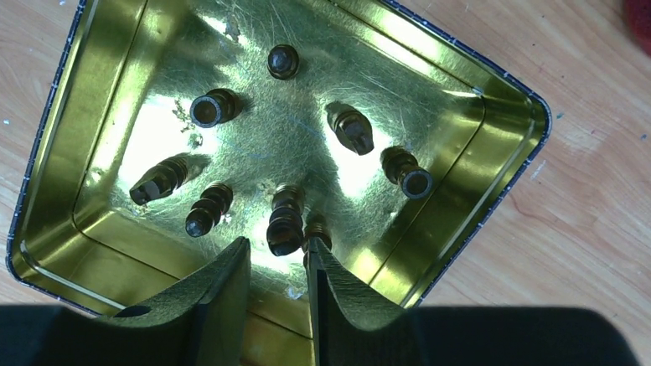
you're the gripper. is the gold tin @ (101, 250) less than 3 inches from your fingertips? No.
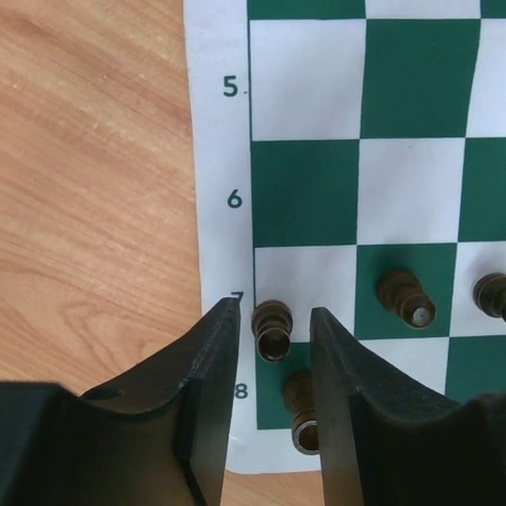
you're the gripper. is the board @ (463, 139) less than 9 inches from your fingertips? Yes.
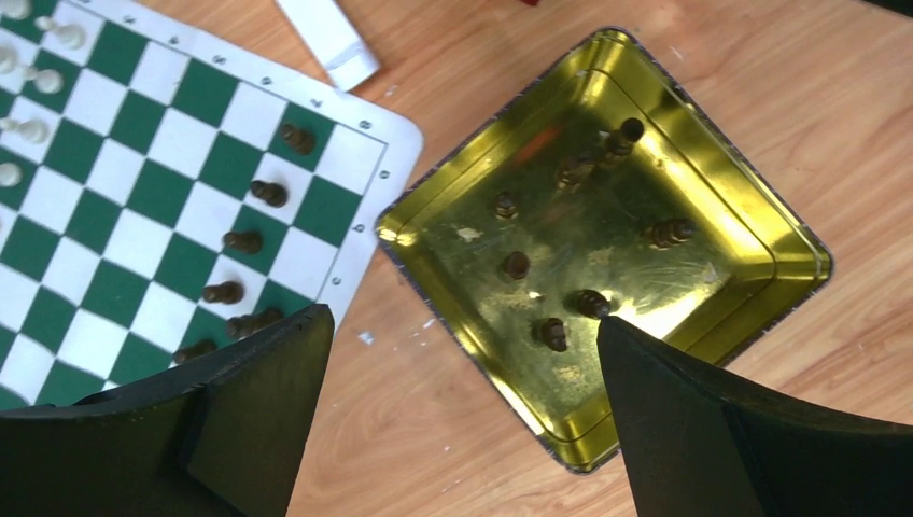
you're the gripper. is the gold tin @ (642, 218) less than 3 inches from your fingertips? No.
